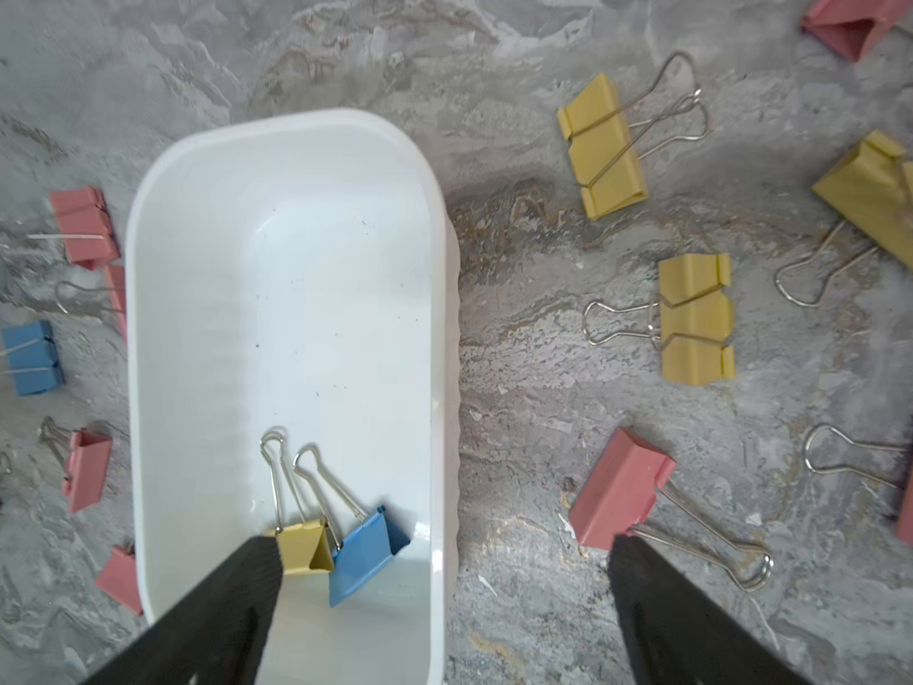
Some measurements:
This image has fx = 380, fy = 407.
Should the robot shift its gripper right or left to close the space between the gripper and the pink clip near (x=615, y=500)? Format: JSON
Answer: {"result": "right"}
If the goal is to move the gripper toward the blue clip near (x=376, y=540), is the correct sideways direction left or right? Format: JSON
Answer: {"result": "left"}
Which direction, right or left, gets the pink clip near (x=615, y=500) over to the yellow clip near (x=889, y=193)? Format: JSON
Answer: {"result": "right"}
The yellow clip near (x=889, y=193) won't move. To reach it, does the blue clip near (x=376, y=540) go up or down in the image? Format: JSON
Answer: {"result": "up"}
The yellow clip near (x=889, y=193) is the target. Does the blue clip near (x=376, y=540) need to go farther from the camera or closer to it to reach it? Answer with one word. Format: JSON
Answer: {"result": "closer"}
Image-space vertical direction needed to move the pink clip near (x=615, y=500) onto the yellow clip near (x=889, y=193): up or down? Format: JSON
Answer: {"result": "up"}
